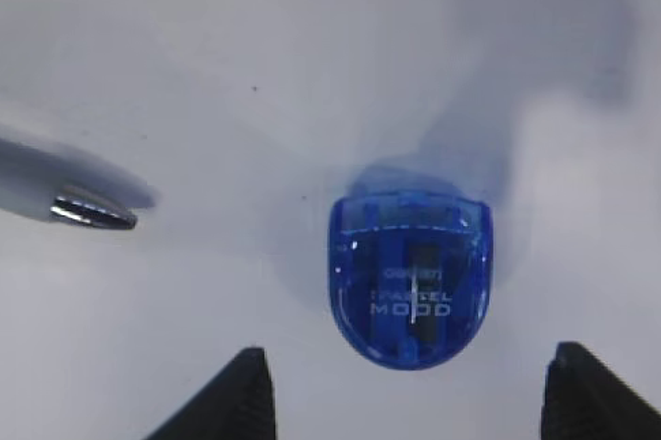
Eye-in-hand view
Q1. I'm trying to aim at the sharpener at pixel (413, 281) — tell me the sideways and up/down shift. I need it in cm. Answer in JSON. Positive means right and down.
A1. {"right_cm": 0.2, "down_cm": -0.3}

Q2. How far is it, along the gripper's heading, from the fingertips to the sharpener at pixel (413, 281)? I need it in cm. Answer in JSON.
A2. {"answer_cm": 2.6}

